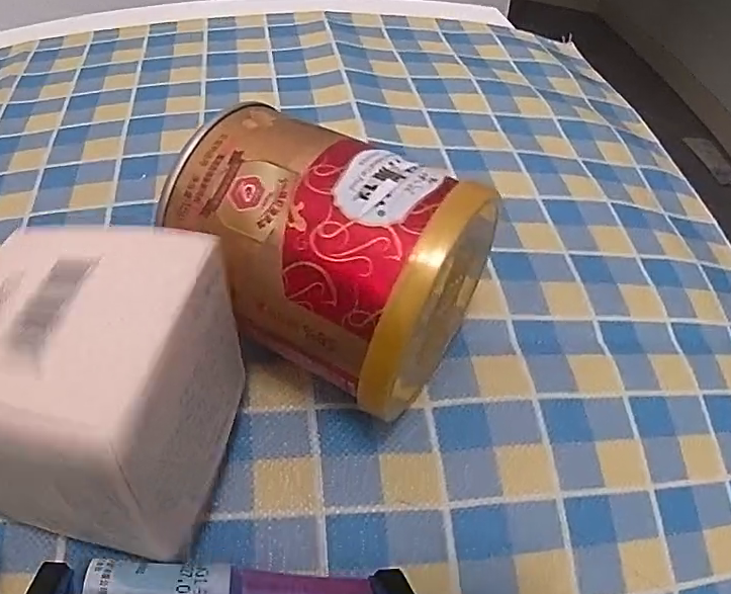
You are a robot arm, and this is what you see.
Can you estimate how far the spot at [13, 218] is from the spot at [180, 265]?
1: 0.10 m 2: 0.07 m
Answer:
1
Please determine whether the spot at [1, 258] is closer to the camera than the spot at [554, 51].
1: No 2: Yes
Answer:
2
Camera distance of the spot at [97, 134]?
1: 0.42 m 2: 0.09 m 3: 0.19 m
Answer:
3
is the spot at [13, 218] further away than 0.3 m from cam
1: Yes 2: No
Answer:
2
